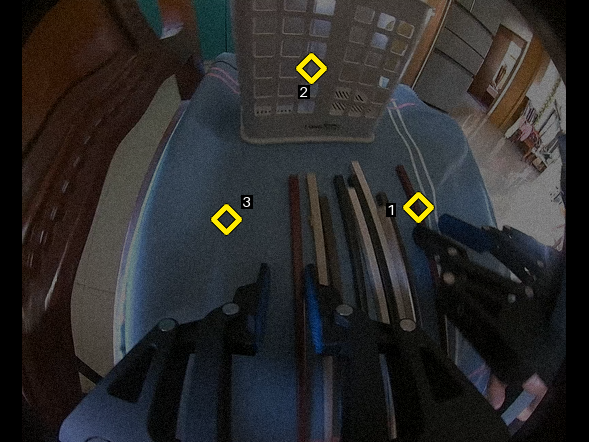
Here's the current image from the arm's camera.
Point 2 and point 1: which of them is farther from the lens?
Between point 2 and point 1, the object deeper in the scene is point 1.
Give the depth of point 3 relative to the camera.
In this image, the depth of point 3 is roughly 133 mm.
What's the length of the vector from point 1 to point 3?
The real-world distance between point 1 and point 3 is approximately 151 mm.
